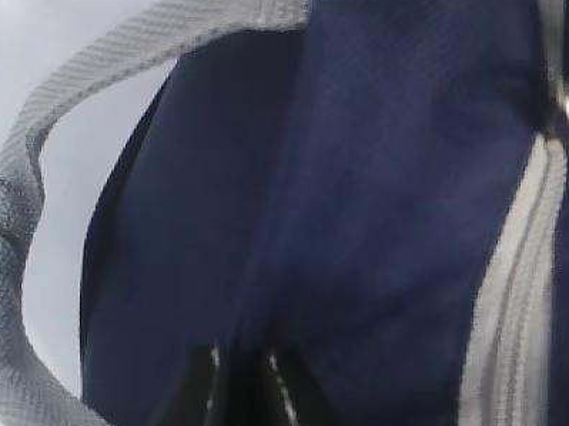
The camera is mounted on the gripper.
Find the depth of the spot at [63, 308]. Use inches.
About 11.7 inches.

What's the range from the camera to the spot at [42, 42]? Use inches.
About 13.0 inches.

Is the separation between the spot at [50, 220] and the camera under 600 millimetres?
Yes.

